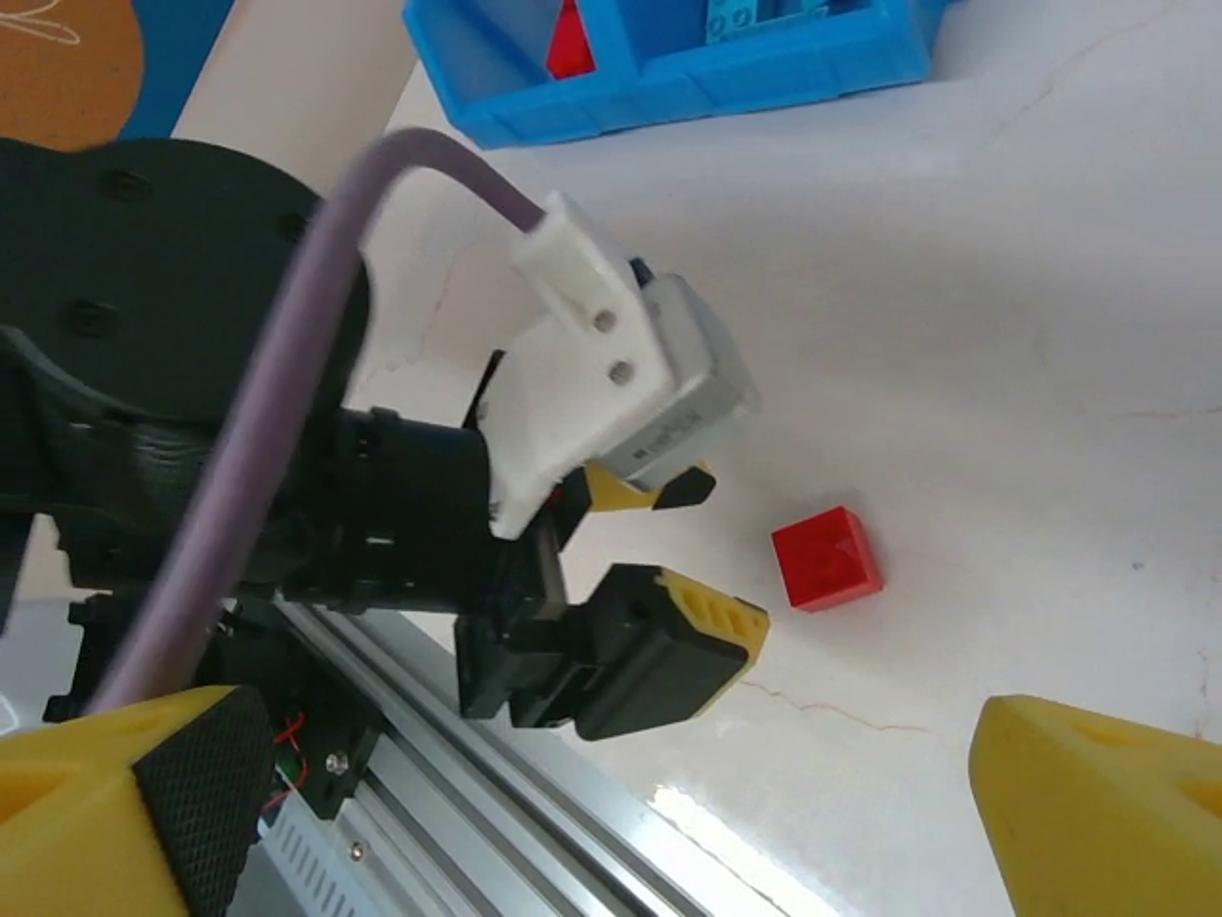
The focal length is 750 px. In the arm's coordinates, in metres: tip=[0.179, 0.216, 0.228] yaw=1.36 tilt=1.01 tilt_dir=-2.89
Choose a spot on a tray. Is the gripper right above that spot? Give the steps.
Tray: pixel (669, 98)
Spot straight below the gripper: (982, 755)
Gap right in the image ≈ -0.088 m
Gap up in the image ≈ 0.322 m
Image right, in the arm's axes = (cos(yaw), sin(yaw)) = (cos(1.36), sin(1.36)) = (0.209, 0.978)
Image up, in the arm's axes = (-sin(yaw), cos(yaw)) = (-0.978, 0.209)
Move = gap right × image right + gap up × image up = -0.088 × (0.209, 0.978) + 0.322 × (-0.978, 0.209) = (-0.333, -0.019) m
Target = tip + move = (0.179, 0.216) + (-0.333, -0.019) = (-0.154, 0.197) m
Distance to move = √((-0.333)² + (-0.019)²) = 0.334 m
Lined up (within 0.02 m)? 0.334 ≥ 0.02, so no
